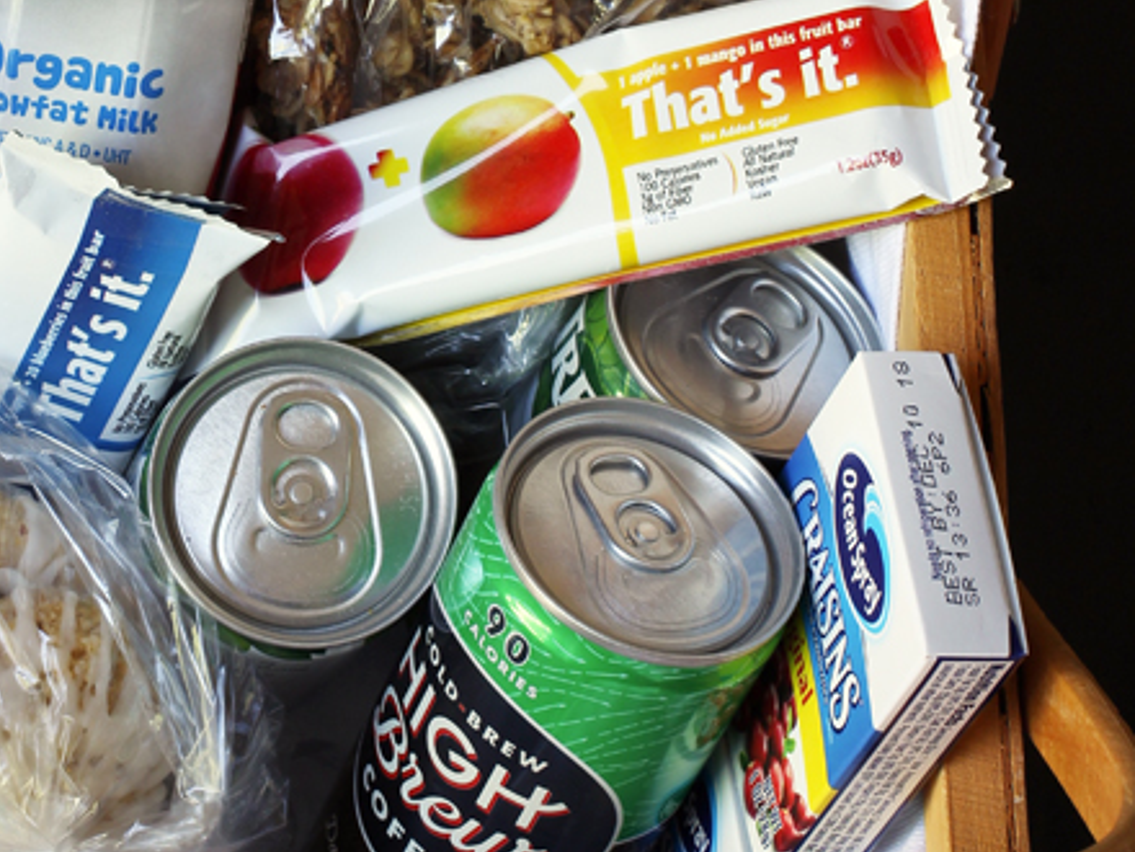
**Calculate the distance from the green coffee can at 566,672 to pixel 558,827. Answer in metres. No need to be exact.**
0.04 meters.

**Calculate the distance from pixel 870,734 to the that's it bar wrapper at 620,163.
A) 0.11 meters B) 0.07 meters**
A

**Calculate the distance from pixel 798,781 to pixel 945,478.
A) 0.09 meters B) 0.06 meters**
B

